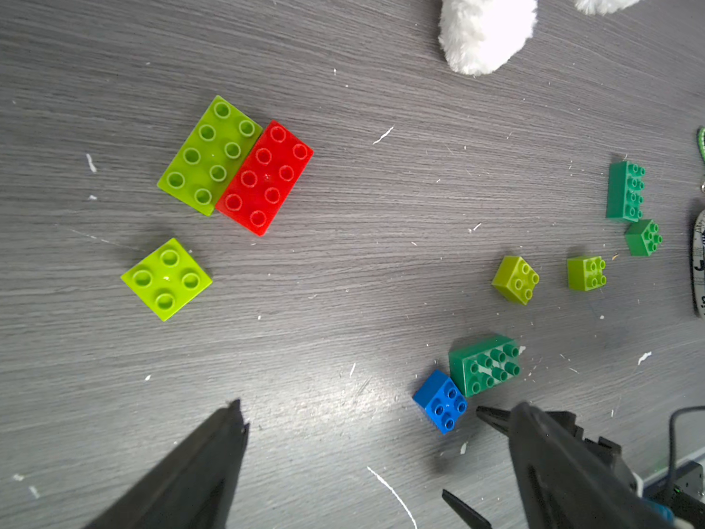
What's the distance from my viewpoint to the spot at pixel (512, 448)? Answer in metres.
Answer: 0.091
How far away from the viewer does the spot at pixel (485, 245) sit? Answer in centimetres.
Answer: 29.3
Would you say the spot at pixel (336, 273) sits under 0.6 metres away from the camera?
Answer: yes
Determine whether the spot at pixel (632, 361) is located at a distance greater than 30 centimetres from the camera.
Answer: yes
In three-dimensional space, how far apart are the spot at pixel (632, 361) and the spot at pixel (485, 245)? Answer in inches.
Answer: 11.4
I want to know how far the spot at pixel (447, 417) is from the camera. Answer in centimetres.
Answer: 25.8
